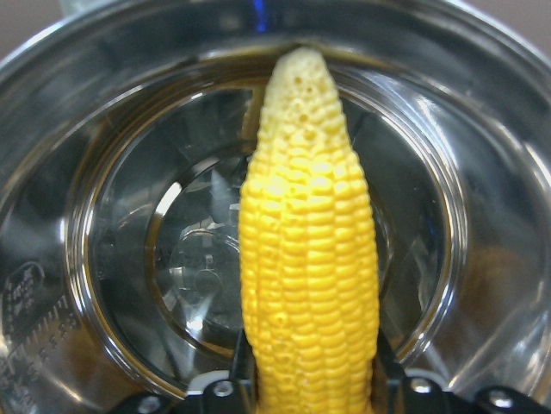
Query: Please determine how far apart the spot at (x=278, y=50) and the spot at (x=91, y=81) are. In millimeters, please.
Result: 51 mm
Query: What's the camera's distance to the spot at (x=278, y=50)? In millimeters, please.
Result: 112 mm
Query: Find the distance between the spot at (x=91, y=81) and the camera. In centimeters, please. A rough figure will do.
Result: 11 cm
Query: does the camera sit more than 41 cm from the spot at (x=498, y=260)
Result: no
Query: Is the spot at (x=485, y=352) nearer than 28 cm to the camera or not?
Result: yes
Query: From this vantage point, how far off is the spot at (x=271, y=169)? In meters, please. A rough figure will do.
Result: 0.11 m
